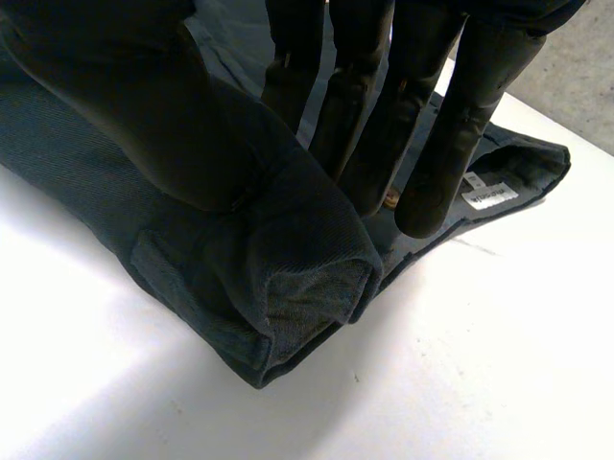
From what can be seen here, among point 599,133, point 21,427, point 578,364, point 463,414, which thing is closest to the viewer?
point 21,427

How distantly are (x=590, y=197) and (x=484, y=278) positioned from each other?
0.260 meters

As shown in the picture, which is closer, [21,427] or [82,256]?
[21,427]

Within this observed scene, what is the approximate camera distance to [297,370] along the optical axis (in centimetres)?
13.7

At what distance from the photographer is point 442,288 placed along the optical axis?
0.648ft

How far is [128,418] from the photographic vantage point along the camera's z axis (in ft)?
0.359

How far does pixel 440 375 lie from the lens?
157mm

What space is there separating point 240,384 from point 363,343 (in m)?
0.054

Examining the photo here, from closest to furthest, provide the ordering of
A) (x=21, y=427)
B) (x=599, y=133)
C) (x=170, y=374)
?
1. (x=21, y=427)
2. (x=170, y=374)
3. (x=599, y=133)

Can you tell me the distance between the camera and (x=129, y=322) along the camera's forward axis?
12.9cm

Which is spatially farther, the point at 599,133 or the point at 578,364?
the point at 599,133

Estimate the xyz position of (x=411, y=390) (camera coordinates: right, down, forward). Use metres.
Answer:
(0.042, 0.064, 0.147)

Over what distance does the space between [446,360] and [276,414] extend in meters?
0.081

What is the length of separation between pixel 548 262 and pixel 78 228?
27.9 cm

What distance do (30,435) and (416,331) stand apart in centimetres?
14.3

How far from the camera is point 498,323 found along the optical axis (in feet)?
0.632

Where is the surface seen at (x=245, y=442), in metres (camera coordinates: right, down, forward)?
(-0.018, 0.066, 0.115)

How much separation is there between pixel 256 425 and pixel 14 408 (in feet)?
0.222

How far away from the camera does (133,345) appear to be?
0.125 metres

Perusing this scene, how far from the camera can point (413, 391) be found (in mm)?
147

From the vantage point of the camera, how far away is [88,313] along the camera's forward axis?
0.416 ft

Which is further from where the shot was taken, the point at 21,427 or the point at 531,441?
the point at 531,441

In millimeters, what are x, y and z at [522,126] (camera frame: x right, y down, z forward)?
(292, -134, 501)
